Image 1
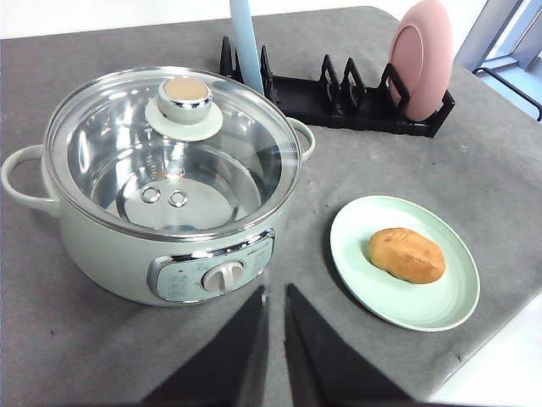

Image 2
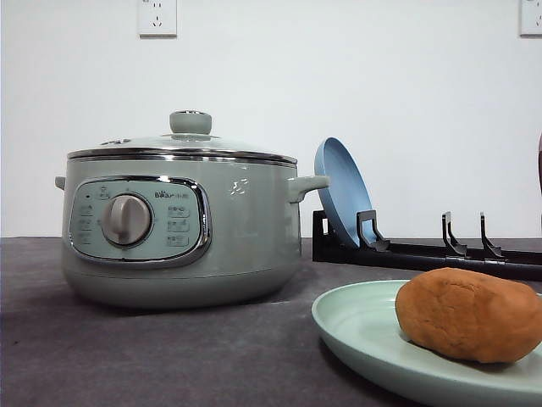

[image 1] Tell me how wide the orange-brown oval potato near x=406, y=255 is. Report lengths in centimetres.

6.5

